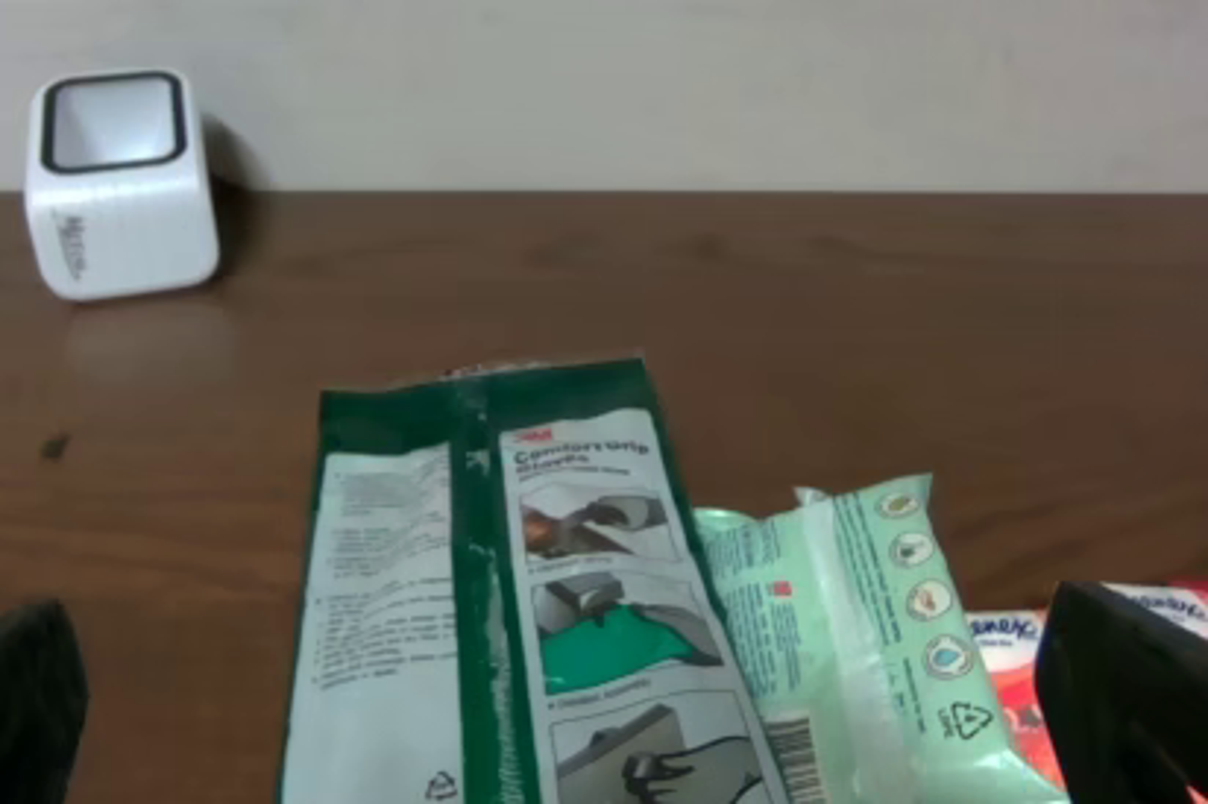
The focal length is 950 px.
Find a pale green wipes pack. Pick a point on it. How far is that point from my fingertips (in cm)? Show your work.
Where the fingertips would meet: pixel (540, 680), depth ≈ 9.5 cm
Pale green wipes pack: pixel (913, 784), depth ≈ 22.6 cm
Ahead = object depth - fingertip depth = 22.6 - 9.5 = 13.1 cm
Right of the fingertips ≈ 8.9 cm
Down from the fingertips ≈ 7.4 cm
Total distance = √(ahead² + right² + down²) = √(13.1² + 8.9² + 7.4²) = 17.5 cm
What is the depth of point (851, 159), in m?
0.60
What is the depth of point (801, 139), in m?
0.59
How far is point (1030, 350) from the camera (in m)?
0.46
